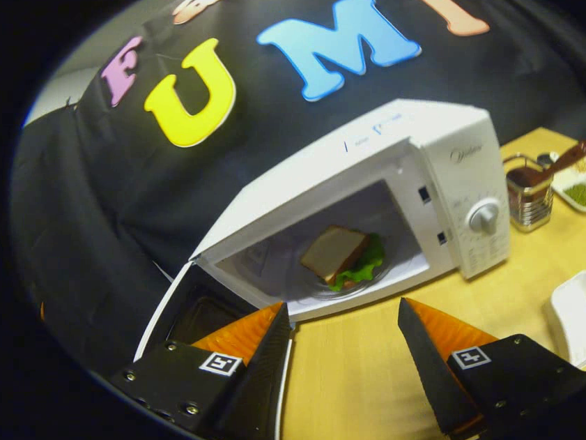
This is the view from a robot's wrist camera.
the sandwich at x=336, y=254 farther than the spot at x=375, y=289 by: 0.056 meters
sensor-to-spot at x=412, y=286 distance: 0.299 meters
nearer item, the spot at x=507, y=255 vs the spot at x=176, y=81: The spot at x=507, y=255
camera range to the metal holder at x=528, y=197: 0.181 meters
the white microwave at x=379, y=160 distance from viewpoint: 0.185 meters
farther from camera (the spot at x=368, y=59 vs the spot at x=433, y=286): The spot at x=368, y=59
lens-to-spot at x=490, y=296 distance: 0.198 meters
